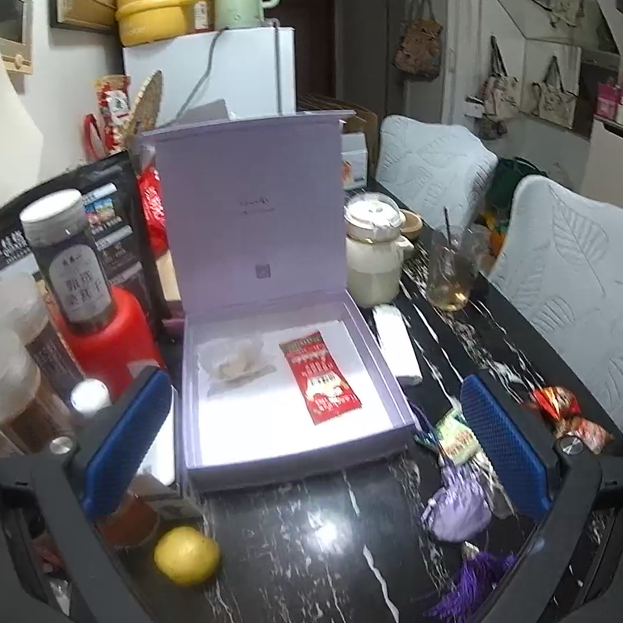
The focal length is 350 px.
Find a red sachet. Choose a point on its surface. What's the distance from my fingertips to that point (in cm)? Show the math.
Where the fingertips would meet: at (312, 360), depth ≈ 13.1 cm
Red sachet: at (319, 382), depth ≈ 39.9 cm
Forward = object depth - fingertip depth = 39.9 - 13.1 = 26.8 cm
Right of the fingertips ≈ 0.8 cm
Down from the fingertips ≈ 9.9 cm
Distance = √(forward² + right² + down²) = √(26.8² + 0.8² + 9.9²) = 28.6 cm
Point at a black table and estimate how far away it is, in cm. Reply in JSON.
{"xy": [315, 558], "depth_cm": 23.6}
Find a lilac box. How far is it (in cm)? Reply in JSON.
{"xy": [389, 386], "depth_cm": 35.7}
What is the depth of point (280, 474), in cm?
29.5
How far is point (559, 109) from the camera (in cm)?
184.9
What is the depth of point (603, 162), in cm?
121.1
